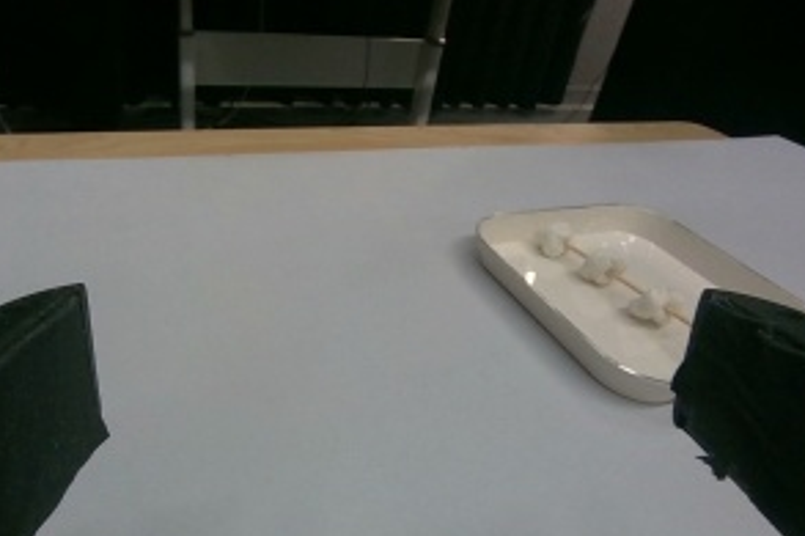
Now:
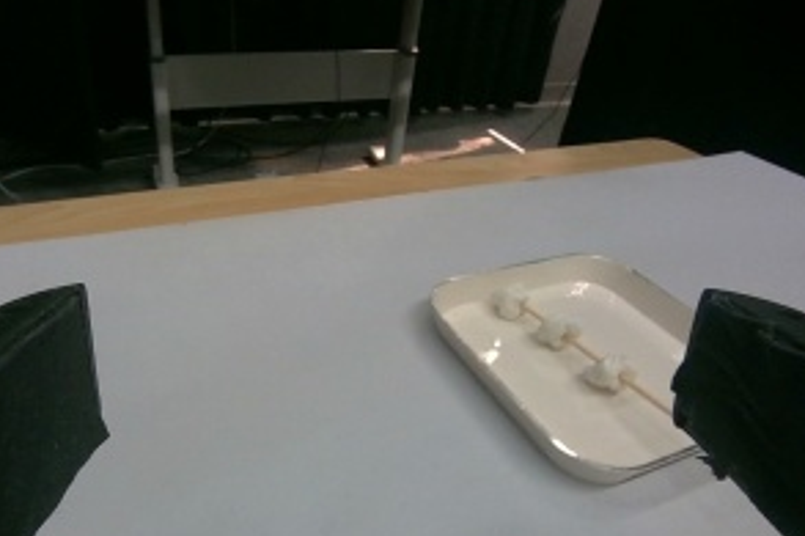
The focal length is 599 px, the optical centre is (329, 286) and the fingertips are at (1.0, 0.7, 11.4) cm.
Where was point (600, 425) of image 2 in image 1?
[646, 354]
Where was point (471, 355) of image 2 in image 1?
[520, 280]
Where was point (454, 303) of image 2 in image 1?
[497, 240]
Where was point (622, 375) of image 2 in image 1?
[668, 306]
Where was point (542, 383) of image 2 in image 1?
[588, 313]
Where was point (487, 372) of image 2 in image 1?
[537, 294]
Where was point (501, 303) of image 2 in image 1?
[544, 242]
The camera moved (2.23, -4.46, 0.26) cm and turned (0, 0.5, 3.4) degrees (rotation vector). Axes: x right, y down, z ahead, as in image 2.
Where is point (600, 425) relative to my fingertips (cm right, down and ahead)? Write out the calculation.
In image 1: (646, 354)
Lens distortion: small
Without the rotation = (646, 354) rotated by (0, -0.5, -3.4) degrees = (643, 335)
Parallax in y = 335 - 425 = -90 px
Pixels from centre = 335 - 286 = 49 px
Depth = (focal length * move down - pixels from centre * move ahead) / parallax = (599 * (-4.46) - 49 * 0.26) / (-90) = (-2671.54 - 12.74) / (-90) = -2684.28 / (-90) = 29.8 cm
Right of the camera = (x - centre x) * depth / focal length = (600 - 329) * 29.8 / 599 = 13.5 cm
Down from the camera = (y - centre y) * depth / focal length = (425 - 286) * 29.8 / 599 = 6.9 cm
From the fingertips = (right, down, depth) - fingertips = (13.5, 6.9, 29.8) - (1.0, 0.7, 11.4) = (12.5, 6.2, 18.4) cm
Between the fingers? no
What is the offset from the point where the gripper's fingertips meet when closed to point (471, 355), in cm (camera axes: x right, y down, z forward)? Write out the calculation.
In image 1: (520, 280)
Lens distortion: small
Without the rotation = (520, 280) rotated by (0, -0.5, -3.4) degrees = (514, 269)
Parallax in y = 269 - 355 = -86 px
Pixels from centre = 269 - 286 = -17 px
Depth = (focal length * move down - pixels from centre * move ahead) / parallax = (599 * (-4.46) - (-17) * 0.26) / (-86) = (-2671.54 - (-4.42)) / (-86) = -2667.12 / (-86) = 31.0 cm
Right of the camera = (x - centre x) * depth / focal length = (471 - 329) * 31.0 / 599 = 7.3 cm
Down from the camera = (y - centre y) * depth / focal length = (355 - 286) * 31.0 / 599 = 3.6 cm
From the fingertips = (right, down, depth) - fingertips = (7.3, 3.6, 31.0) - (1.0, 0.7, 11.4) = (6.3, 2.9, 19.6) cm
Between the fingers? no
